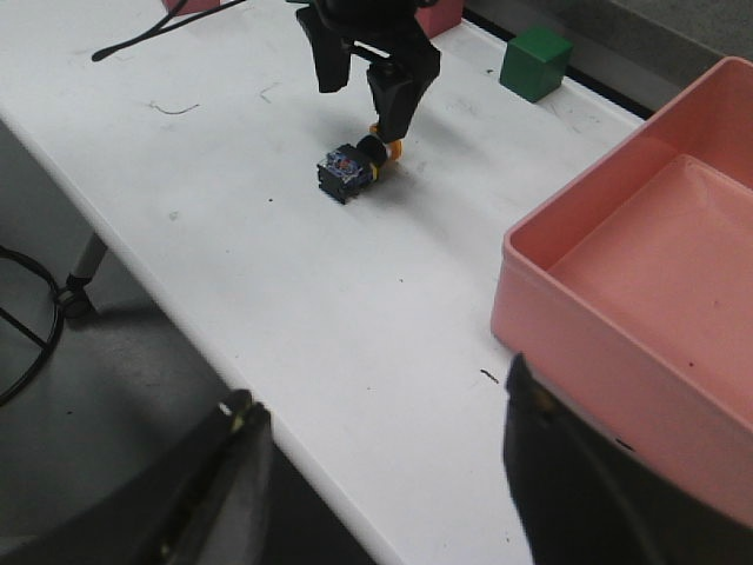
Quick one: fingertip distance to the pink rectangular plastic tray at (x=626, y=288)? Give it in cm. Leave out the unit. 39.5
